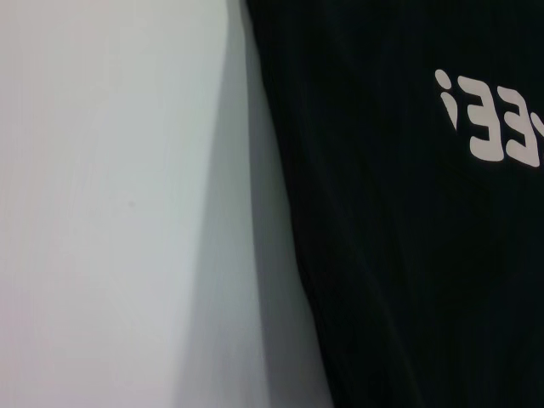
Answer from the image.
Operator: The black shirt near (409, 255) is how far from the camera?
Robot: The black shirt near (409, 255) sits about 249 millimetres away.
Operator: Give me the range from the camera to the point at (369, 142).
Robot: 256 millimetres.
Operator: is the point at (67, 305) nearer to camera compared to the point at (512, 113)
Yes or no?
Robot: Yes.
Operator: At what distance from the camera does the point at (80, 262) appear?
Robot: 170 millimetres or so.
Operator: What's the z-distance of the point at (73, 25) from the camera?
Robot: That's 190 millimetres.
